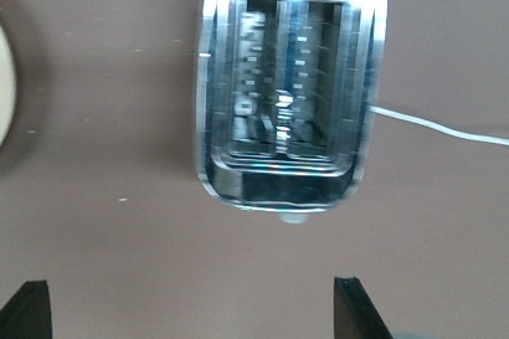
### Give the along-axis distance from the fingertip plane to the toaster at <289, 67>.
26 cm.

### L/R offset to the toaster at <289, 67> from the tips?
Right 7 cm.

